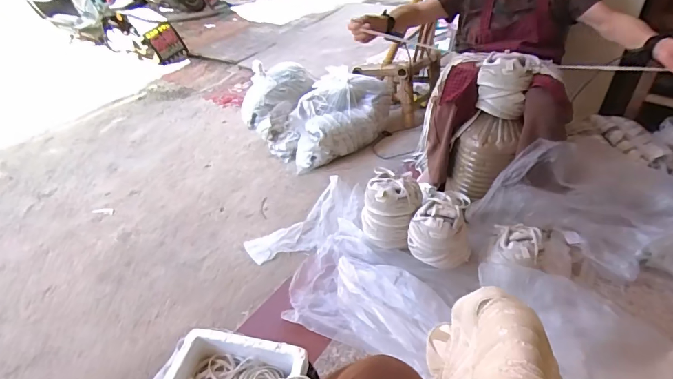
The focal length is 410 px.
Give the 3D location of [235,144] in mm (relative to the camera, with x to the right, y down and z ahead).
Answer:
(-461, -206, 1869)

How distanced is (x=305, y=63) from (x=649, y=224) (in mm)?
1888

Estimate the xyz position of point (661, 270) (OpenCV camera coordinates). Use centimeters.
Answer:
(88.5, 22.0, 111.3)

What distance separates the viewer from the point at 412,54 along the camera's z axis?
5.748 feet

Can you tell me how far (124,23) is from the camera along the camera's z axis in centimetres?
230.4

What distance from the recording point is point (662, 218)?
113.9cm

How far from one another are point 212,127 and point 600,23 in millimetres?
1599

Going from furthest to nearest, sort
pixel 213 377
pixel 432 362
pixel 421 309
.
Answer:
pixel 421 309 → pixel 213 377 → pixel 432 362

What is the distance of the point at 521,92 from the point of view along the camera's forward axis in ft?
3.542

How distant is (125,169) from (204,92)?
0.687 m

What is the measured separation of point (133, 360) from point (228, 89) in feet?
5.383

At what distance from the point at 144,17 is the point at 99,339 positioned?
5.942 ft

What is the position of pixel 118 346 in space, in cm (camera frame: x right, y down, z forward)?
(-57.6, 41.4, 107.7)

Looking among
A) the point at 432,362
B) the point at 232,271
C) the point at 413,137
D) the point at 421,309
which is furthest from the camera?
the point at 413,137

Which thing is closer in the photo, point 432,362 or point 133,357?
point 432,362

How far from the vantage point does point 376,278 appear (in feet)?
3.293

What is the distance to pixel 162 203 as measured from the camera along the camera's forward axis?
153.4 centimetres

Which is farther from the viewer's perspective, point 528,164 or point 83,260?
point 83,260

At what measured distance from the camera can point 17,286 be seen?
4.179ft

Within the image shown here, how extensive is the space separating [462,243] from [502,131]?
0.341 meters

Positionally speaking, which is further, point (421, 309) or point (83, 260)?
point (83, 260)

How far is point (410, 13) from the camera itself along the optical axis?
1345mm

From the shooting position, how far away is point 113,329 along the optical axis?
113.9 cm
